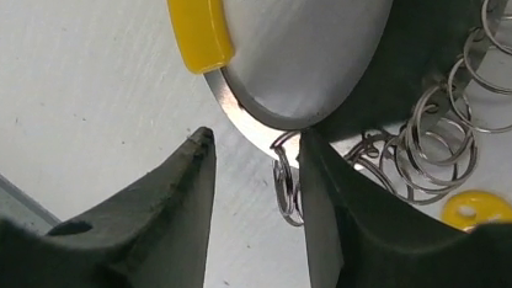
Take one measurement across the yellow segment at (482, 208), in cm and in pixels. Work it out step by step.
True span ≈ 2.0 cm
Edge pixels: (443, 216), (509, 203)
Apparent span = √((509 − 443)² + (216 − 203)²) = 67 px
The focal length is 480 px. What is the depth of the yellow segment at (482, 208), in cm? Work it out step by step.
Depth = focal length × true span ÷ apparent span = 480 × 2.0 ÷ 67 = 14.3 cm
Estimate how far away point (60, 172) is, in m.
0.217
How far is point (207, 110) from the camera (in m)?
0.168
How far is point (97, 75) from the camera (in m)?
0.180
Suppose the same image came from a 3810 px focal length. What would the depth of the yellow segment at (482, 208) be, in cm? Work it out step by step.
Depth = focal length × true span ÷ apparent span = 3810 × 2.0 ÷ 67 = 113.7 cm
